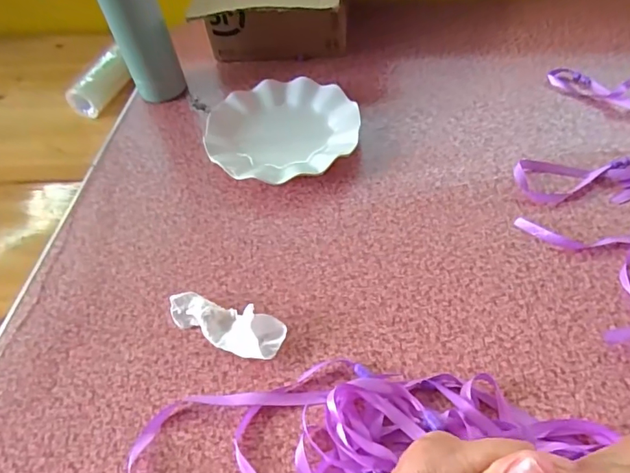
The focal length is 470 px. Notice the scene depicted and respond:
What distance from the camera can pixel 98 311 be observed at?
1.471 feet

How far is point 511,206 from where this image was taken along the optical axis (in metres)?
0.482

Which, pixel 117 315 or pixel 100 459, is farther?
pixel 117 315

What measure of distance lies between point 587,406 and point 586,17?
1.975ft

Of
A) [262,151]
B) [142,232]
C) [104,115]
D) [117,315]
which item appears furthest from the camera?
[104,115]

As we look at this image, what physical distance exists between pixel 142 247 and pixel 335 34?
38.7 cm

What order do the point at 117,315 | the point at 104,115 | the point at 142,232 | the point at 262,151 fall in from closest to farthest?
the point at 117,315 → the point at 142,232 → the point at 262,151 → the point at 104,115

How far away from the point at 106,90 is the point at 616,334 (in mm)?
672

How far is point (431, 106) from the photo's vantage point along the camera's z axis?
1.954 ft

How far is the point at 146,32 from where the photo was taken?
58.0 centimetres

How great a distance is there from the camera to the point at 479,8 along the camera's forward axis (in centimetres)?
71.7

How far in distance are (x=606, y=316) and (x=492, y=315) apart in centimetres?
9.5

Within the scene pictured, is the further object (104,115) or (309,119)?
(104,115)

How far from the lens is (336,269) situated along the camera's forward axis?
455 mm

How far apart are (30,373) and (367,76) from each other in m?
0.519

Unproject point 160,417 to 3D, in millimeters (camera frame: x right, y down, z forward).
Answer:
(-124, 145, 380)

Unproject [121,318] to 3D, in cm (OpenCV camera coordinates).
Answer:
(-18.0, 7.6, 44.2)

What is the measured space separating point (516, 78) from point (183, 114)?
439mm

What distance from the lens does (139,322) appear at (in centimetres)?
43.8

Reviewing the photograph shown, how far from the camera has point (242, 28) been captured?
64.7 centimetres

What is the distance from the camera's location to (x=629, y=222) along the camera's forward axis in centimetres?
45.9

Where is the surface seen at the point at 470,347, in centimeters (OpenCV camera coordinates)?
(13.1, 9.3, 39.5)

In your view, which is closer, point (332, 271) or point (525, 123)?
point (332, 271)
